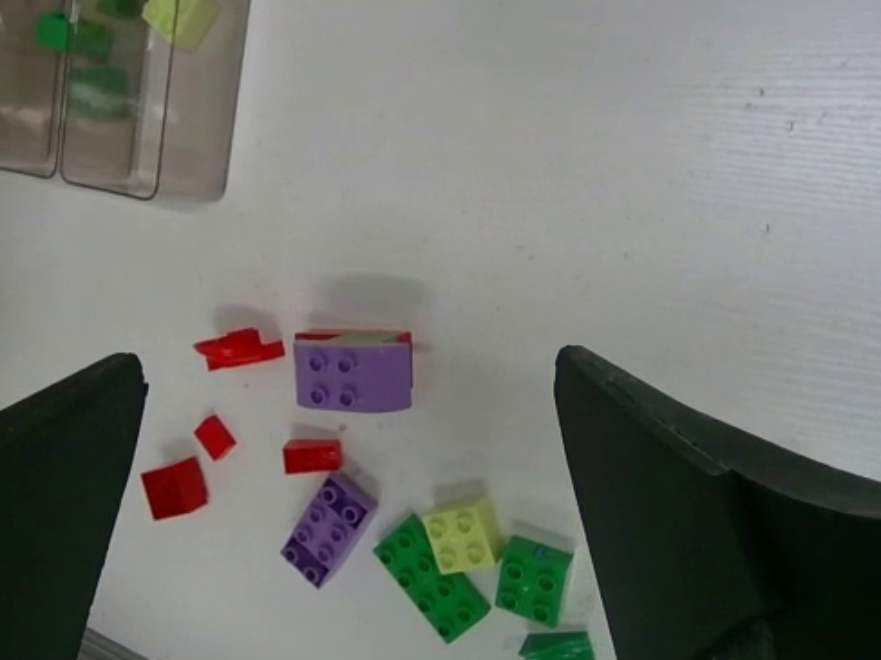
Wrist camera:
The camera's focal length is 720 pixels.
Was the camera aimed too far left to have the red lego near (178, 492) centred?
no
Picture this frame reflected across its vertical center line. On which side of the red lego near (178, 492), right or left, does the green lego near (451, 603) land?
left
